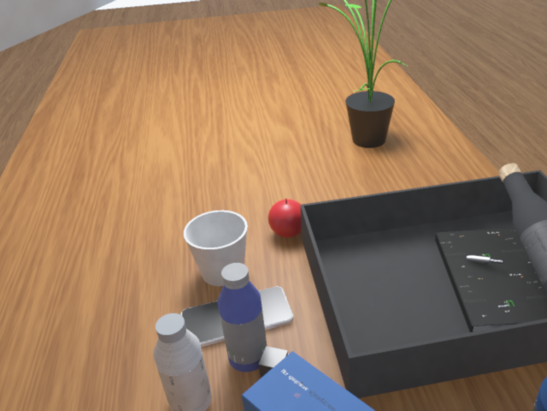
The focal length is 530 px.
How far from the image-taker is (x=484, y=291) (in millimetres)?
714

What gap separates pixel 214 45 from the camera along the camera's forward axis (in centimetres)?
170.8

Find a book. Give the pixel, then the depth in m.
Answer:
(493, 282), 0.727 m

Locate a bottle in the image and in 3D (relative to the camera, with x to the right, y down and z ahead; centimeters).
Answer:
[241, 318], at (-3.6, 12.9, 61.1)

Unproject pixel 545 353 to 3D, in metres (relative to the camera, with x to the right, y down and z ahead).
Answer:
(0.328, 0.178, 0.625)

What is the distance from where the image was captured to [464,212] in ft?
2.856

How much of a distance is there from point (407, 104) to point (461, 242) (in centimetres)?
54.9

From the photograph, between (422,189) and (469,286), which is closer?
(469,286)

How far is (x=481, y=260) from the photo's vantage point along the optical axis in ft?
2.465

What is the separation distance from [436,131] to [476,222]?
0.332 meters

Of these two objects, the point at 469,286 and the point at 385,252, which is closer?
the point at 469,286

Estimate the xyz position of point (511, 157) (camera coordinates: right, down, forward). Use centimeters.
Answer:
(100.9, -20.1, 220.4)

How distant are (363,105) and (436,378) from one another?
0.596 meters

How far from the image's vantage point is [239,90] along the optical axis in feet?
4.586

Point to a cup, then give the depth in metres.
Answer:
(216, 235), 0.826 metres

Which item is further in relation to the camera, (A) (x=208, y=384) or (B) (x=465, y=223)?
(B) (x=465, y=223)

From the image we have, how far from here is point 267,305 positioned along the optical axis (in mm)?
744

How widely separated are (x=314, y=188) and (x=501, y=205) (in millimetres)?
329

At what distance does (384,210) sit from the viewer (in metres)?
0.844

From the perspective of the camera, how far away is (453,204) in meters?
0.857
